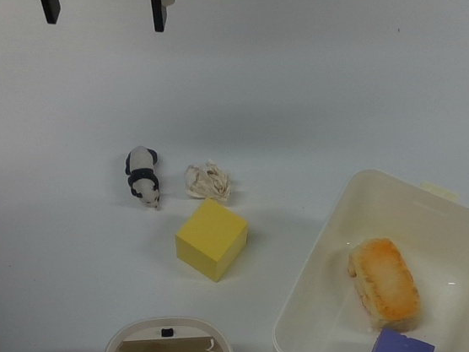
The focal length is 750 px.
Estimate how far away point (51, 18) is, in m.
0.63
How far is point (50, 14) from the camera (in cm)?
62.9
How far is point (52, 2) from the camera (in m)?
0.63
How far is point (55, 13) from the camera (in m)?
0.64
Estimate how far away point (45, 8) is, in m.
0.62
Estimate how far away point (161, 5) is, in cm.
61.2
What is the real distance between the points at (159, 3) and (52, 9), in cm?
9.5
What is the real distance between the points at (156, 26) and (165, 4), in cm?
2.2
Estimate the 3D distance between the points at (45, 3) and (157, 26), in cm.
9.3
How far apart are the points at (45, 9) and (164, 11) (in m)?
0.10
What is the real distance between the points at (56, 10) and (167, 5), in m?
0.10
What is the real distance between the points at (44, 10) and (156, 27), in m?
0.09
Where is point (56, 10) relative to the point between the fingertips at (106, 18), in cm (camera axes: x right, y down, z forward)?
-4.3, -0.7, -0.2
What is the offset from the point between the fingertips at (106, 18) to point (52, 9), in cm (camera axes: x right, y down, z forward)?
-4.4, -0.5, -0.8
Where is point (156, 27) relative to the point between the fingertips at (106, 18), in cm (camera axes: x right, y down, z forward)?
4.4, 1.1, -1.3
